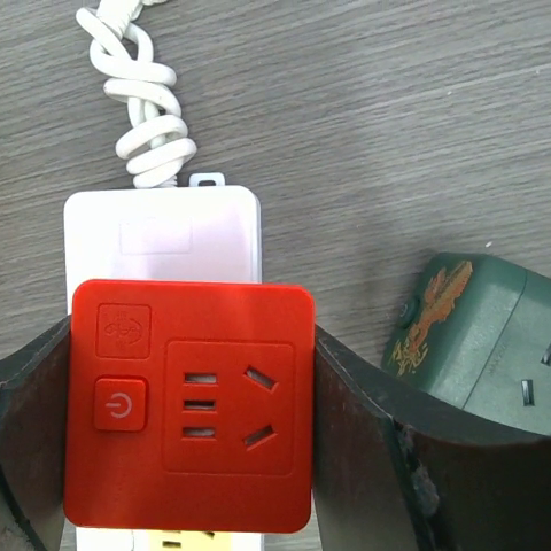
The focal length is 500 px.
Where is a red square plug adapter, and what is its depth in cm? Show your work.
Location: (188, 425)
Endpoints: (69, 403), (311, 409)
Size in the image = √((311 - 69)² + (409 - 403)²) = 242 px
True size ≈ 5.8 cm
Distance from the camera = focal length · true size / size in the image = 500 · 5.8 / 242 = 12.0 cm
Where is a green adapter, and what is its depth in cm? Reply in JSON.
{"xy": [510, 344], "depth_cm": 15.3}
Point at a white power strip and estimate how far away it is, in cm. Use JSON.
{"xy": [171, 234], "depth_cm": 19.6}
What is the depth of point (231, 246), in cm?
19.4
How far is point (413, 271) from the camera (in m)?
0.210
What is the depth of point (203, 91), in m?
0.219
